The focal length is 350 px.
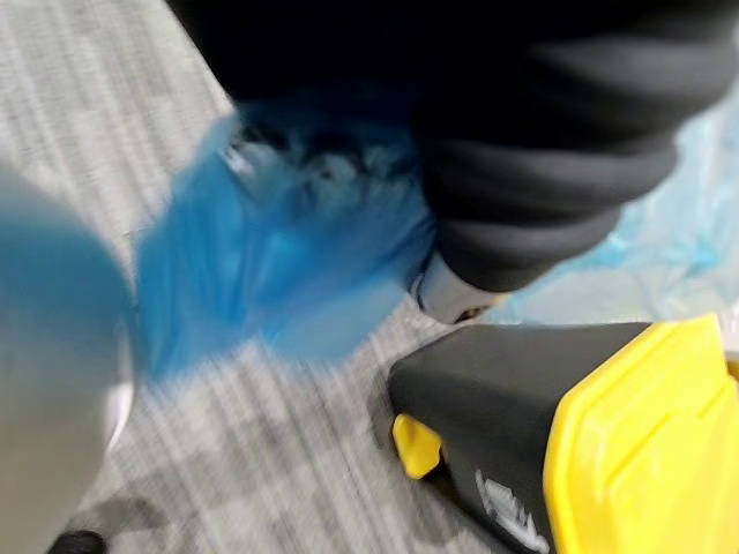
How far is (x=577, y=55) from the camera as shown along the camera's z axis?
0.039 metres

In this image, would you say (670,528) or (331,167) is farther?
(670,528)

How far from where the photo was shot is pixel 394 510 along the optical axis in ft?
2.179

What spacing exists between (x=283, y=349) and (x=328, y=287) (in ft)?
0.098

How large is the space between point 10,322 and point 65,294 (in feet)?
0.050

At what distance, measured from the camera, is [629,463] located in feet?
0.982

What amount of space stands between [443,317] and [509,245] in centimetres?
4.6

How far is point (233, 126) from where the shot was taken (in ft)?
0.267

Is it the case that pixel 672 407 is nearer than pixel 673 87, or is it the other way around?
pixel 673 87

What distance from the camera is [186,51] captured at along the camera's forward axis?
1.760 ft

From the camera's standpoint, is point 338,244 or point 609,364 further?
point 609,364

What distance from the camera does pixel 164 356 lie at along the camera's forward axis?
0.290 feet

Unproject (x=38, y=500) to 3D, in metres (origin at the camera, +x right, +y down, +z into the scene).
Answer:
(-0.152, 0.094, 0.151)

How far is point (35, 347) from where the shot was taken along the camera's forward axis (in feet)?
0.330

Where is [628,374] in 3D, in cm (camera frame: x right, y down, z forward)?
(23.7, 8.4, 33.6)

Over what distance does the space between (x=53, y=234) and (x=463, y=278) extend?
0.442 feet

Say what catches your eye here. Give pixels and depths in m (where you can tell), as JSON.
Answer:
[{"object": "can", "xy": [508, 387]}, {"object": "bag", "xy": [289, 264], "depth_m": 0.094}]

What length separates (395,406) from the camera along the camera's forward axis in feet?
2.173
